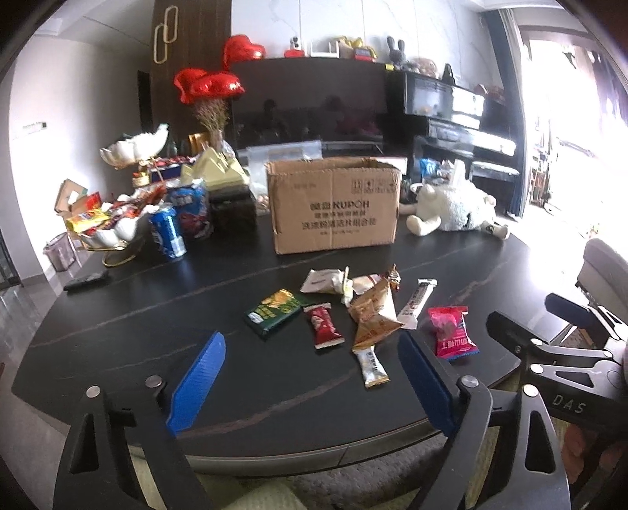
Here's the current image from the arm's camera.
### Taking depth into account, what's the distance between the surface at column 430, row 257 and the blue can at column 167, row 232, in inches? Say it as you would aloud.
Twenty inches.

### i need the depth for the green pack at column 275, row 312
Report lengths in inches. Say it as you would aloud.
Twelve inches.

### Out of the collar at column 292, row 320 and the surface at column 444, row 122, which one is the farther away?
Not in frame.

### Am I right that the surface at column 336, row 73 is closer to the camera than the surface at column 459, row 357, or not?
No.

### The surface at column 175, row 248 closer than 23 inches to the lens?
Yes.

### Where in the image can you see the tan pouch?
column 373, row 314

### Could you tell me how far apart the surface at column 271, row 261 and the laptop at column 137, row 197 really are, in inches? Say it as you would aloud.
Laptop not visible.

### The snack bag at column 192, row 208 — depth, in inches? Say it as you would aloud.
Eighteen inches.

